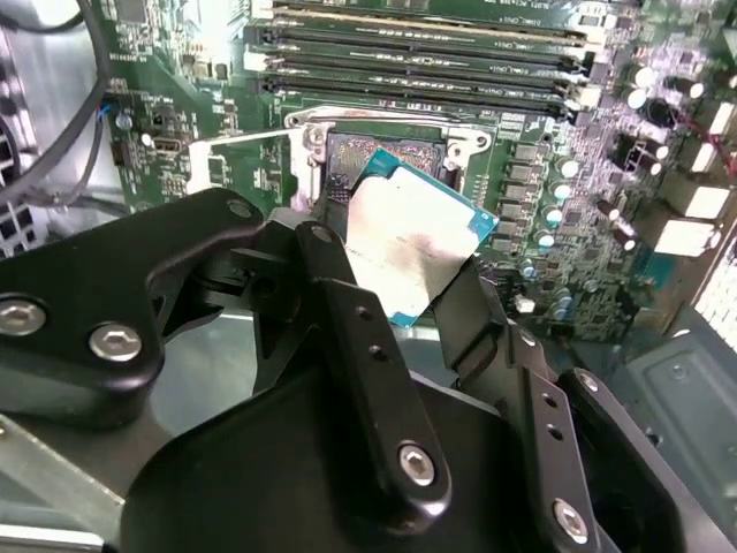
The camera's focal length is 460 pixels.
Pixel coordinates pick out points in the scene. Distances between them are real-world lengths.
Question: What's the spatial distance between the spot at pixel (394, 377) and the spot at pixel (146, 189)?
Answer: 0.227m

Question: Find the depth of the spot at pixel (484, 452).
Answer: 0.080m

Question: Is the spot at pixel (203, 318) further back in the scene than the spot at pixel (394, 377)? (Y/N)
Answer: Y

Question: Estimate the camera's range to the spot at pixel (146, 189).
Answer: 0.252m

Question: In this picture, how far from the camera is the spot at pixel (531, 376)?
Answer: 0.098m

Question: I need the actual distance from the spot at pixel (203, 318) to the spot at pixel (351, 453), not the on-screen one.
Answer: 0.053m

Question: Please tell me the depth of the spot at pixel (274, 376) as seen from the camera.
Answer: 0.095m

Question: Checking: how far is the spot at pixel (484, 452) from the spot at pixel (274, 376)?
Answer: 0.044m

